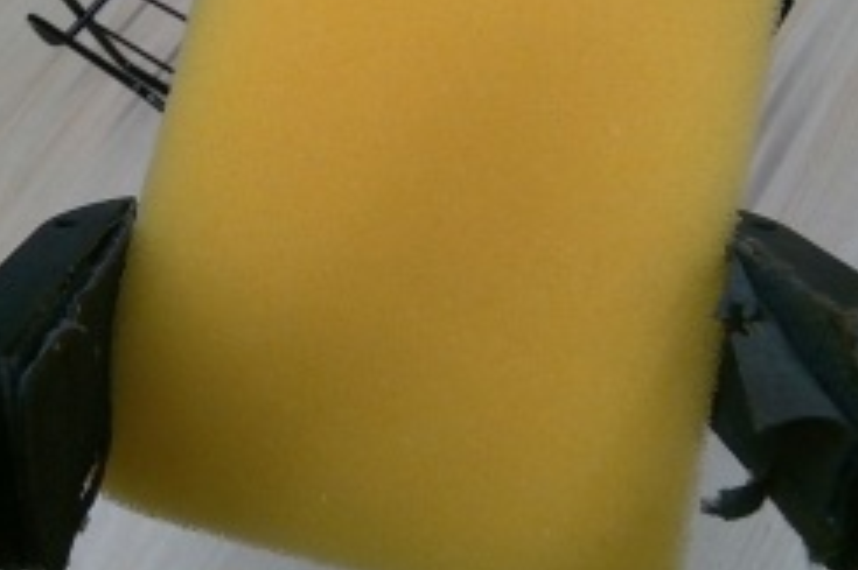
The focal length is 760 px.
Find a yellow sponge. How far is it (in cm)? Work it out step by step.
Pixel: (414, 361)
Endpoints: (171, 116), (729, 214)
Apparent span = √((729 - 171)² + (214 - 116)²) = 567 px
Real span ≈ 6.4 cm
Distance = focal length × real span / apparent span = 760 × 6.4 / 567 = 8.6 cm
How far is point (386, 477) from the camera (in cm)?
8.2
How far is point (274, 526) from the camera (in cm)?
8.4
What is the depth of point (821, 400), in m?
0.072
